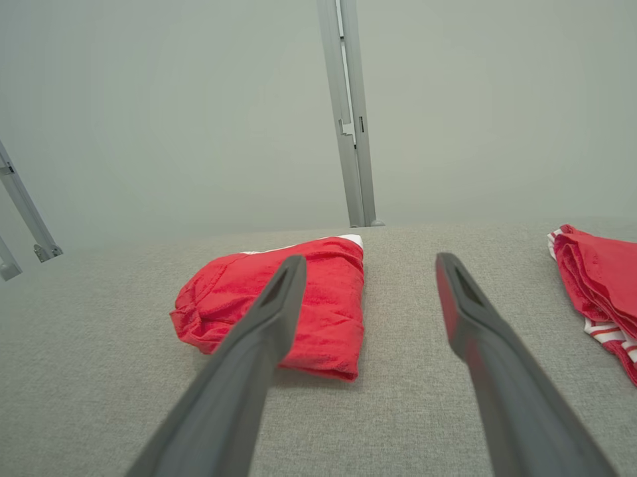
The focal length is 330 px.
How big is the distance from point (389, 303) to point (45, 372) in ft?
1.124

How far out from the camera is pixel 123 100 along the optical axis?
857 millimetres

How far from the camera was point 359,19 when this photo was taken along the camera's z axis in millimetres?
657

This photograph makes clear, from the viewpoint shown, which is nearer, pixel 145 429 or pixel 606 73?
pixel 145 429

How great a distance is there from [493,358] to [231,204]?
900mm

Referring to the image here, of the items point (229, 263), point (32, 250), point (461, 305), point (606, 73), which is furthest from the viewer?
point (32, 250)

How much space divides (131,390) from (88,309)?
181 mm

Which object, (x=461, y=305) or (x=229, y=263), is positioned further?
(x=229, y=263)

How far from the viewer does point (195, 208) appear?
952mm

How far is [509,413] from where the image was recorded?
0.057 metres

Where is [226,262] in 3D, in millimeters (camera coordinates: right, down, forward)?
(-93, 24, 349)

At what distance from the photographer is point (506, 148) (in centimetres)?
68.4

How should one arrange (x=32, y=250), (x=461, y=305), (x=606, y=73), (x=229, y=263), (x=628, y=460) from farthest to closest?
(x=32, y=250) → (x=606, y=73) → (x=229, y=263) → (x=628, y=460) → (x=461, y=305)

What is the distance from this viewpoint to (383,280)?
0.361 meters

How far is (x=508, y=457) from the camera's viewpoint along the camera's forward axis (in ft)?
0.177

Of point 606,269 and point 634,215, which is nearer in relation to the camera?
point 606,269

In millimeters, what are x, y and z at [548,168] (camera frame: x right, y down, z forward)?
(516, -158, 677)

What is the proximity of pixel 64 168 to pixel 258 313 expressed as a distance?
117.5 cm

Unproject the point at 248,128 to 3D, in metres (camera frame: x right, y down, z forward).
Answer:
(-0.166, -0.264, 0.809)

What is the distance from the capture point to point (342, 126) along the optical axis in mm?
754

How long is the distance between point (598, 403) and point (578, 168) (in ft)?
2.160

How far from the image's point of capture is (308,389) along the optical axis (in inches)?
10.16

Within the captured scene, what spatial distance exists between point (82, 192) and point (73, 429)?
938 mm
